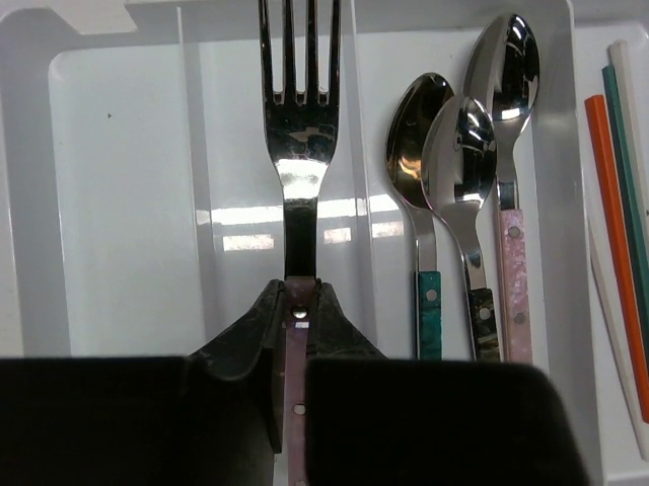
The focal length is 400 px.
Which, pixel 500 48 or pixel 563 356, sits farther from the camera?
pixel 563 356

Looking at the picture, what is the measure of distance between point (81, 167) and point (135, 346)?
98 mm

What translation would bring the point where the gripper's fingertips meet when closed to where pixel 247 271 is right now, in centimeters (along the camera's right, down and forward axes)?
(-3.1, -0.4, 6.1)

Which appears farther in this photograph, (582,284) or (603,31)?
(603,31)

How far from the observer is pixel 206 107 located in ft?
0.685

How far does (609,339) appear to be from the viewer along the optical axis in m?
0.223

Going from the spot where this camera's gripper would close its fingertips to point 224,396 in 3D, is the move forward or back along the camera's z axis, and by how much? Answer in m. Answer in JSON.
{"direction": "back", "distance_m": 0.104}

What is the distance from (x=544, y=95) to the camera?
20.4cm

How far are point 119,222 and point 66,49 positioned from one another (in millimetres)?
93

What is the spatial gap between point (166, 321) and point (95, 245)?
2.14 inches

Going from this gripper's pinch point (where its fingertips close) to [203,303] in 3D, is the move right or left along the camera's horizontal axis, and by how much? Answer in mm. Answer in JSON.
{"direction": "left", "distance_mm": 54}

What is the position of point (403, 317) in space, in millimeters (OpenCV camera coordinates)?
(46, 38, 214)

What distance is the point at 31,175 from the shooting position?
187mm

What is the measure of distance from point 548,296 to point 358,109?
0.146 m

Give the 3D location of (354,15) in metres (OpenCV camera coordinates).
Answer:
(0.018, -0.110, 0.187)

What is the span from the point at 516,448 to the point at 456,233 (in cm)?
19.1

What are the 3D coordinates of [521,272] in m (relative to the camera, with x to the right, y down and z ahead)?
(0.109, 0.014, 0.210)

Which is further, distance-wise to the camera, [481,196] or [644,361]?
[644,361]

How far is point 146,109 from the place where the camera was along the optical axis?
0.207m

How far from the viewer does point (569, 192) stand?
0.656 feet

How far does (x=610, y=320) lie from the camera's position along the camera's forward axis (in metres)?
0.223

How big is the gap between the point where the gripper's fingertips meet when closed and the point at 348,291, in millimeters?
67

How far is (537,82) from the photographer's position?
196 mm

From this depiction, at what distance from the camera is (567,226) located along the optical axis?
205mm

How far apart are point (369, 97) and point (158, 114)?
112 millimetres
